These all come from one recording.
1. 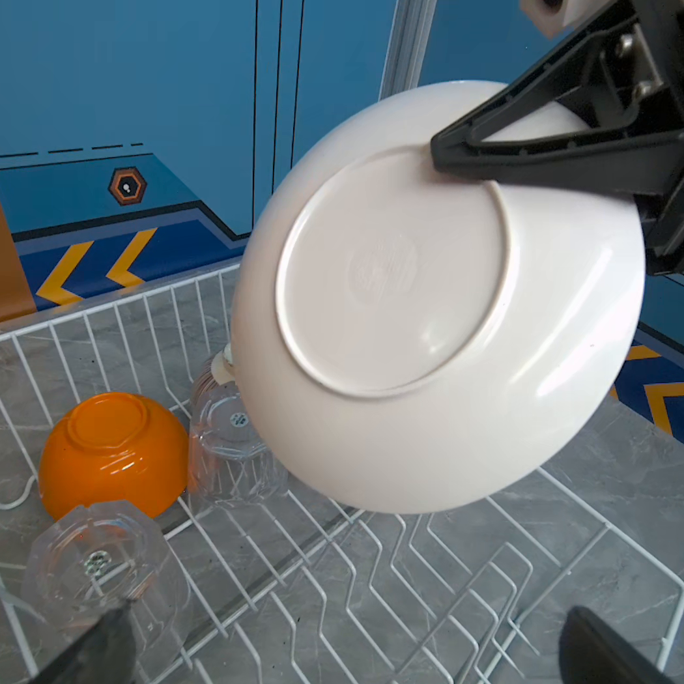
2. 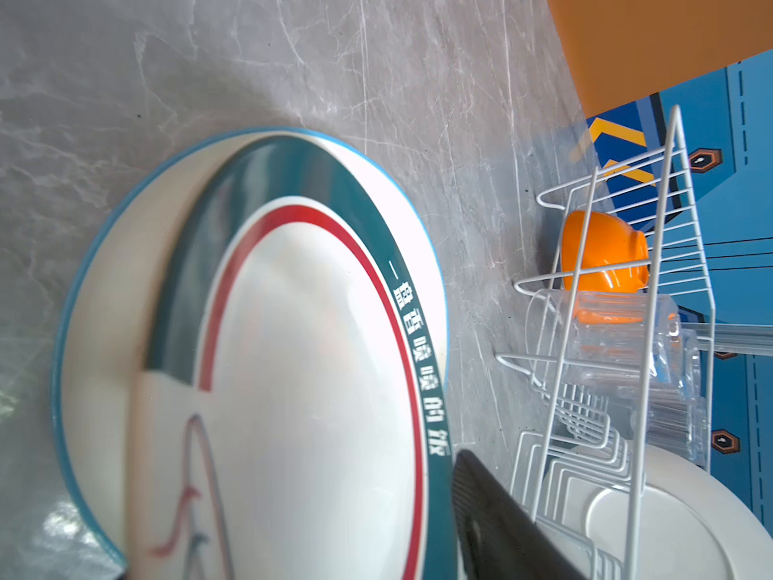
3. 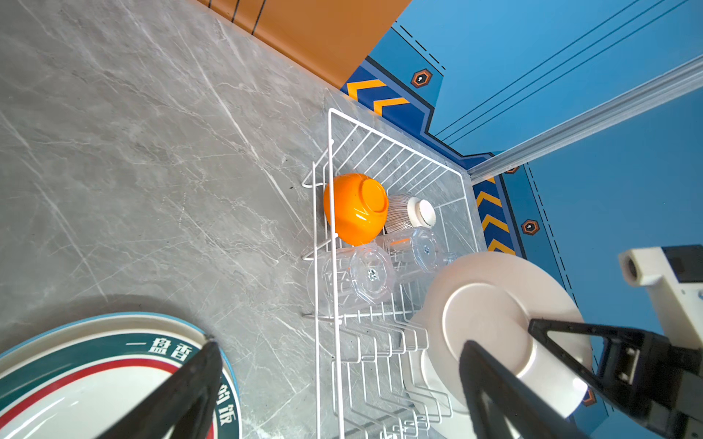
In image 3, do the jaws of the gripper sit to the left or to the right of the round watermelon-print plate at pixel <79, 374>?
right
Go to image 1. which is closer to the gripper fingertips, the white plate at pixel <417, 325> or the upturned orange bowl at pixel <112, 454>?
white plate
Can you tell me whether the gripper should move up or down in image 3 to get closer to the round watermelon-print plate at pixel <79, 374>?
down
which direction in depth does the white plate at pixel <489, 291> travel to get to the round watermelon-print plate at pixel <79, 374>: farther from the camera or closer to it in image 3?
closer
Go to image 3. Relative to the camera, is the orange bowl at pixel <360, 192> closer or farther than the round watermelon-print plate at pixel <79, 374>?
farther
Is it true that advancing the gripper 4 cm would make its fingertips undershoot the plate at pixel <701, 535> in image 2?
Yes
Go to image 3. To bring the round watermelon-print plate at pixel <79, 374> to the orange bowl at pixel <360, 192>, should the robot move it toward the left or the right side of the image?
right
